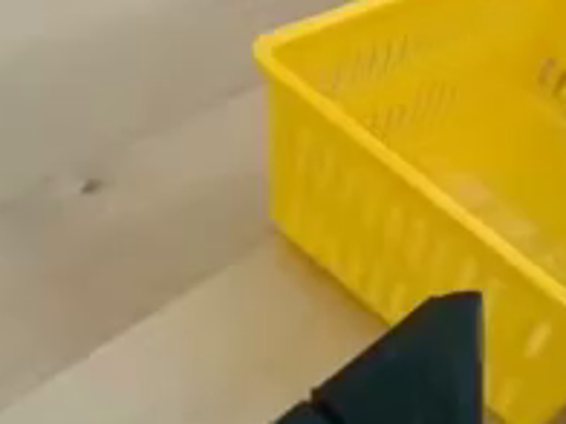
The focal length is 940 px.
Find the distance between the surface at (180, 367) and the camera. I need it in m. 0.222
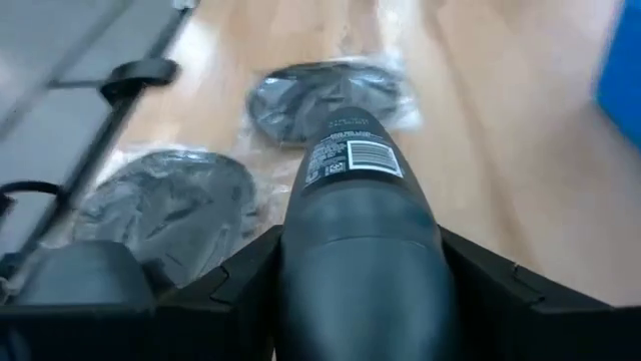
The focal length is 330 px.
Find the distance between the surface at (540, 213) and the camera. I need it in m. 0.146
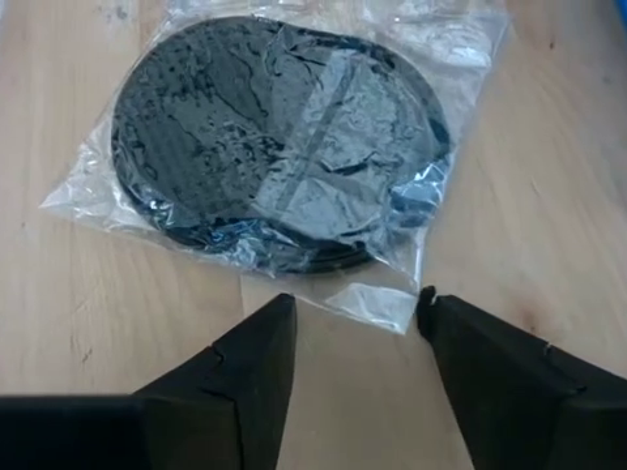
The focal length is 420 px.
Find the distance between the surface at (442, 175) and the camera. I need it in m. 0.111
